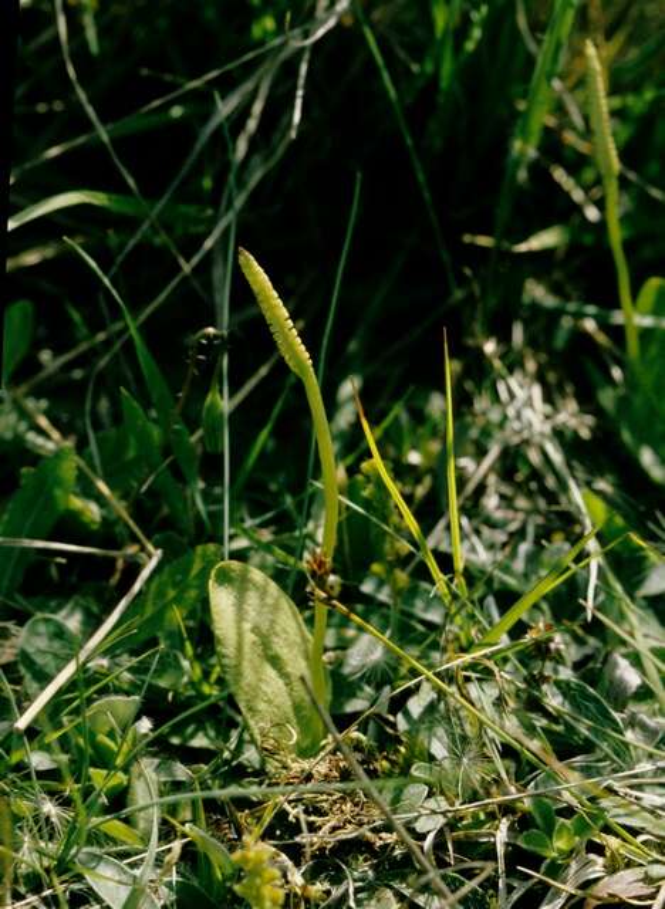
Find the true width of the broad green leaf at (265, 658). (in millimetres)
19 millimetres

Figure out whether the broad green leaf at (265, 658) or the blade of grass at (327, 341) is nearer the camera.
the broad green leaf

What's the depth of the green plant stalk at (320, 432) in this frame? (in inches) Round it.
14 inches

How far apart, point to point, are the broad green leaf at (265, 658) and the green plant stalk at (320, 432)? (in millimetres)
56 millimetres

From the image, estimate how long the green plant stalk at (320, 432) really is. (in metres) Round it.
0.09 metres

